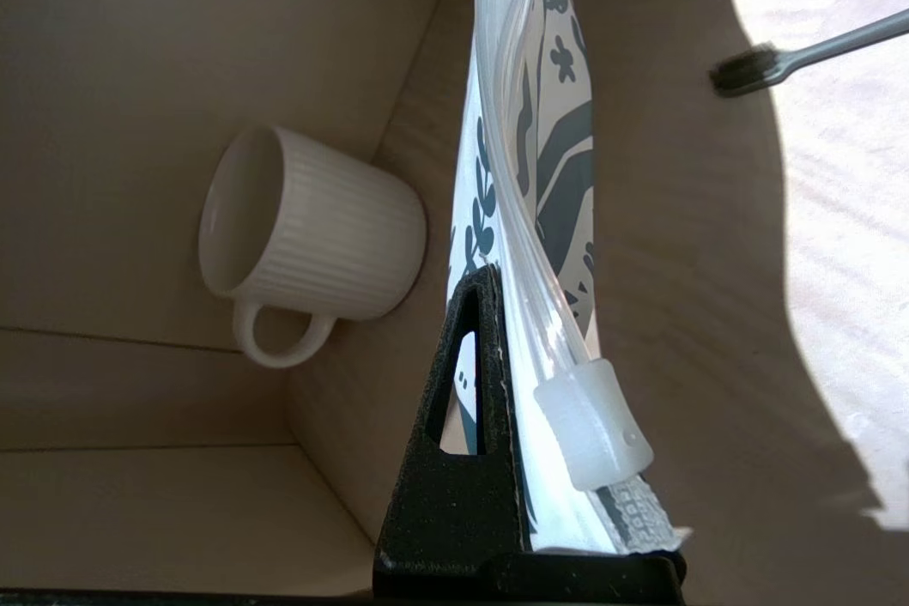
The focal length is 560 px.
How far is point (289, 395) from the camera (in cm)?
39.9
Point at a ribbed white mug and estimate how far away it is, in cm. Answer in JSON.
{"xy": [314, 222], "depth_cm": 26.6}
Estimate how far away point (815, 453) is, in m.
0.183
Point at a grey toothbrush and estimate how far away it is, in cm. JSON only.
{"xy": [764, 66], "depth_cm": 20.8}
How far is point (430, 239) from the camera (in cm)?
32.4
